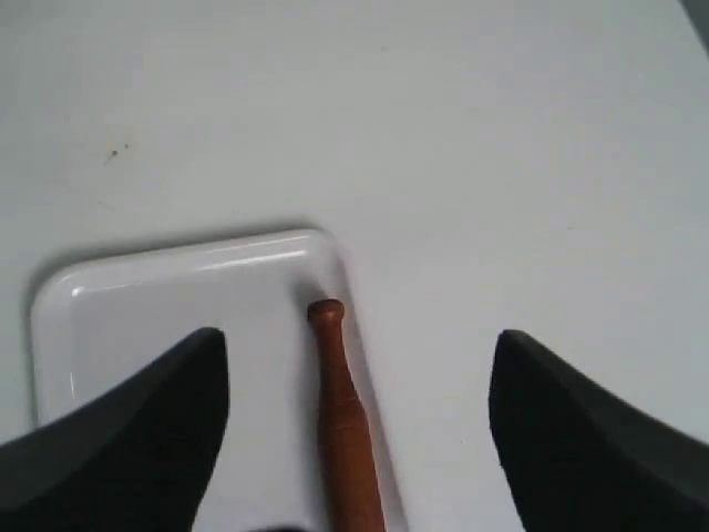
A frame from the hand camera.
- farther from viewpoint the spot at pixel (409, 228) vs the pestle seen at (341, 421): the spot at pixel (409, 228)
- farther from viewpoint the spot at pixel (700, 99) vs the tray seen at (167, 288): the spot at pixel (700, 99)
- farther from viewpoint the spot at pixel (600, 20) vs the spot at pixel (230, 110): the spot at pixel (600, 20)
